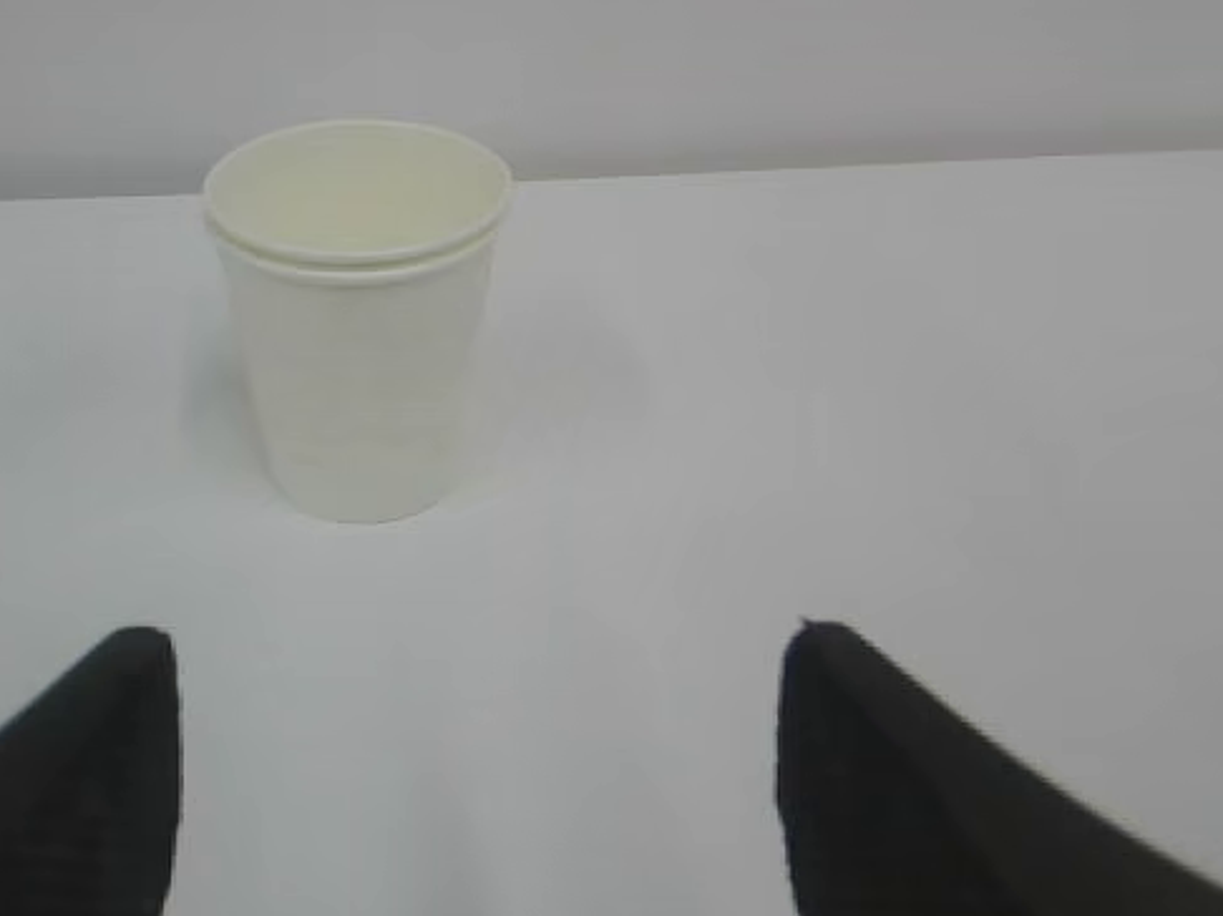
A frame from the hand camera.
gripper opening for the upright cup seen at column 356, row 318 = 6 centimetres
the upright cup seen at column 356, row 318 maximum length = 10 centimetres
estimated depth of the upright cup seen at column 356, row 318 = 28 centimetres
